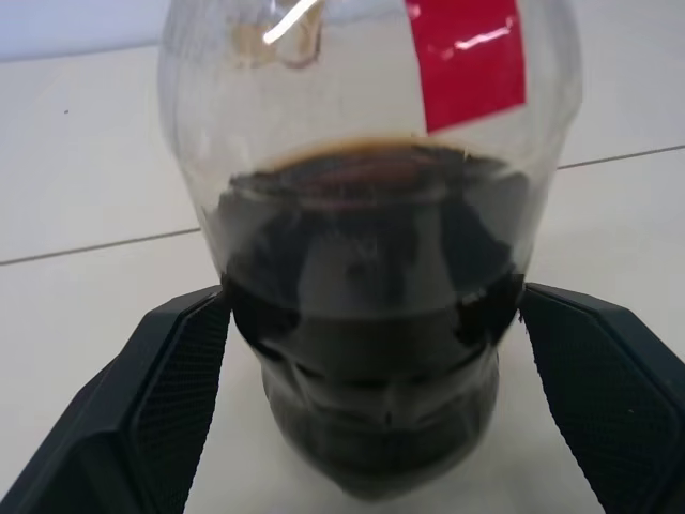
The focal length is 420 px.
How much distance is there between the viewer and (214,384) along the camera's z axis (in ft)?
0.279

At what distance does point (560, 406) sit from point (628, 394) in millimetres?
17

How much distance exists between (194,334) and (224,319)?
0.017 m

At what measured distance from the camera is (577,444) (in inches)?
2.94

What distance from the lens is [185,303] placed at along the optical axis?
8.0 centimetres

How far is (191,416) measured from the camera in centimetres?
7.2

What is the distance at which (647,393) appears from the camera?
0.203 ft

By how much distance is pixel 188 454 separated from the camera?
7.2 cm

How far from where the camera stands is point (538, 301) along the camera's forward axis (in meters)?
0.090

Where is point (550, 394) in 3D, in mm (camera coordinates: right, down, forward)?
(45, 30, 92)

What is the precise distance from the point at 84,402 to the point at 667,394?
0.272 ft

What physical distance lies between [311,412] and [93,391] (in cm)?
4.3

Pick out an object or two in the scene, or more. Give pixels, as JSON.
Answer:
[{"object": "dark drink", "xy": [369, 322]}]

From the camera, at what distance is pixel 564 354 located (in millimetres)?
81

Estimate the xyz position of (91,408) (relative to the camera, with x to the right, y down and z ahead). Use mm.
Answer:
(-35, 21, 58)
